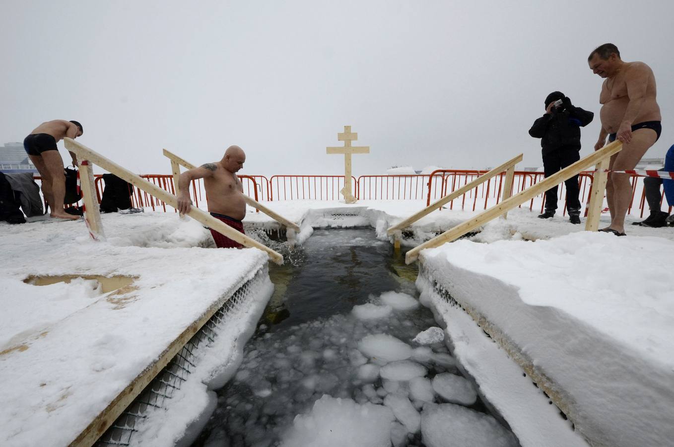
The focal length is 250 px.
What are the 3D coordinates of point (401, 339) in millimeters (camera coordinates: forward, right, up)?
(2096, 544, -977)

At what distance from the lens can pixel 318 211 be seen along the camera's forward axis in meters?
6.60

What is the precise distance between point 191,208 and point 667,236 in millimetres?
5551

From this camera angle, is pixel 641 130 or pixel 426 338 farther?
pixel 641 130

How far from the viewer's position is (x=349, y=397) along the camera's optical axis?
155 cm

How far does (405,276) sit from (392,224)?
1929 millimetres

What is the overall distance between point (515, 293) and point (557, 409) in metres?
0.55

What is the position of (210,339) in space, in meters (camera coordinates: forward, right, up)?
(1.77, -0.90, -0.82)

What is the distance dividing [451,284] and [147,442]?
2.20 m

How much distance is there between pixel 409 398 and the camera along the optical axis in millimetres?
1550

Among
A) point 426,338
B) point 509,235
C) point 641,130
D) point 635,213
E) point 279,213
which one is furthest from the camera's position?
point 635,213

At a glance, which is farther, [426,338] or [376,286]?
[376,286]

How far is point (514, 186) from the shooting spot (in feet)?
65.5

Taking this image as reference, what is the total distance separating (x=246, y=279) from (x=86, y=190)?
218cm

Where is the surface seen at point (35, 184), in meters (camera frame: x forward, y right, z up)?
(4.52, -5.44, 0.71)

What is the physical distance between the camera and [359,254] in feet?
14.1

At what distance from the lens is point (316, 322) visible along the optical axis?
7.73 feet

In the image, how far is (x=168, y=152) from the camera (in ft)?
13.3

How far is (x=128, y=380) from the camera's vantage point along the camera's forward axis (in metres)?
1.01

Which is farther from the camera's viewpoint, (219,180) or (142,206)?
(142,206)

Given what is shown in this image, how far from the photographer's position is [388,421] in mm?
1400

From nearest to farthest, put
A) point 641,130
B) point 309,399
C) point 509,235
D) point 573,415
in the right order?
point 573,415
point 309,399
point 641,130
point 509,235

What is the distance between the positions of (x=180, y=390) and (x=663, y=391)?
2097mm
